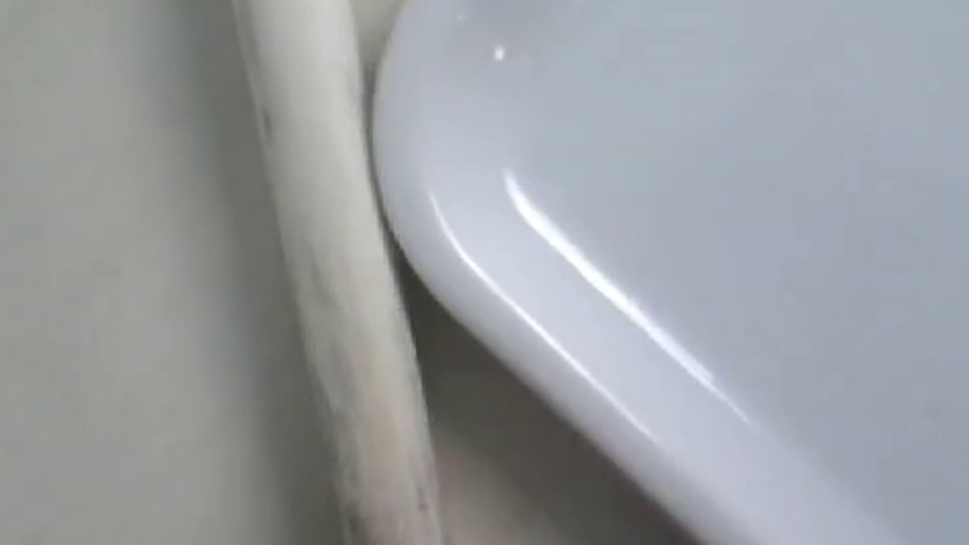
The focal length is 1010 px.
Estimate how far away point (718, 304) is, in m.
0.14
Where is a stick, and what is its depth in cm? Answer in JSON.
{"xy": [365, 402], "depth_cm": 12.3}
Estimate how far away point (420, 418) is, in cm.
12.8
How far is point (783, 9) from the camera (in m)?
0.14
